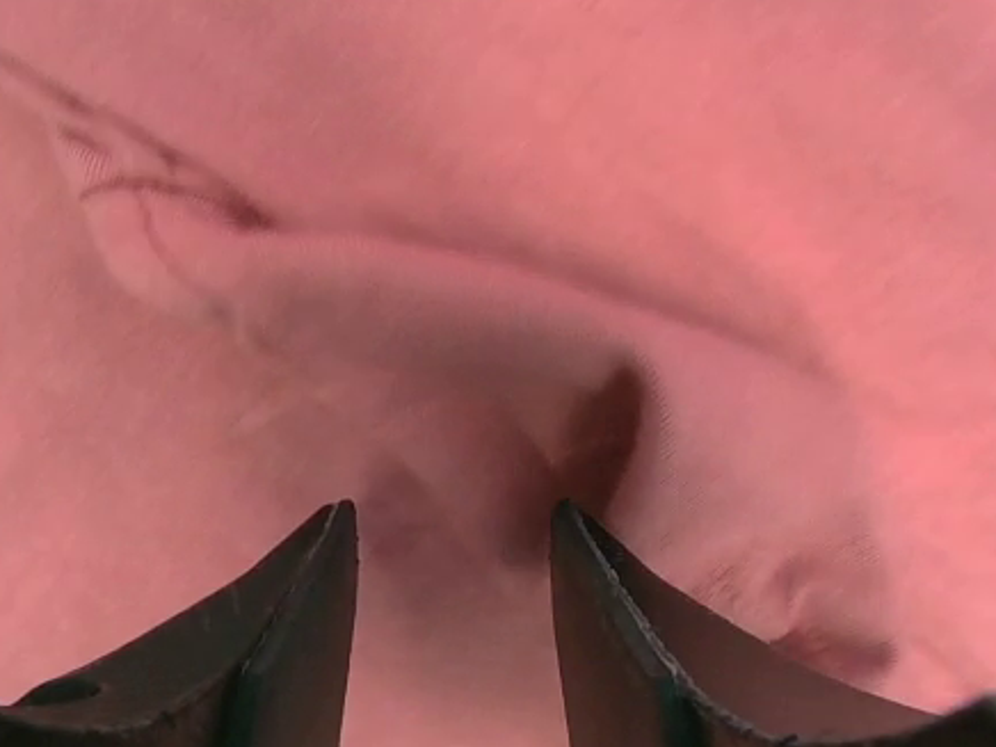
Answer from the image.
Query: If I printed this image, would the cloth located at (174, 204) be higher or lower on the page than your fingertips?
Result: higher
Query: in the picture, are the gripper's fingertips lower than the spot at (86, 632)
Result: no
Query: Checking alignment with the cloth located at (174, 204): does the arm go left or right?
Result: left
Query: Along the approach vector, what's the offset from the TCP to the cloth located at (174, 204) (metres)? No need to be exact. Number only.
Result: 0.03
